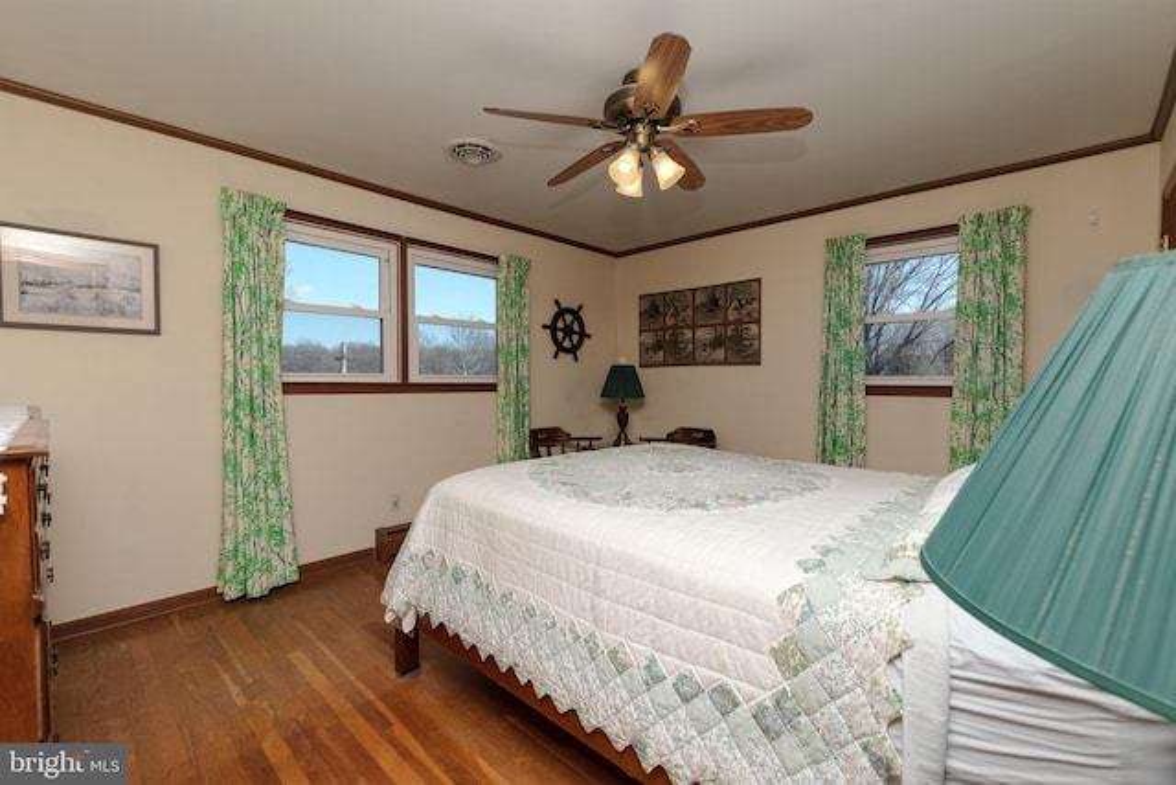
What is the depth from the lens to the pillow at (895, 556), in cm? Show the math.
Edges: (861, 575), (927, 575)
Physical size across the line of sight ≈ 14.2 cm
Apparent size = 927 − 861 = 66 px
Focal length ≈ 520 px
Depth = focal length × physical size / apparent size = 520 × 14.2 / 66 = 111.9 cm
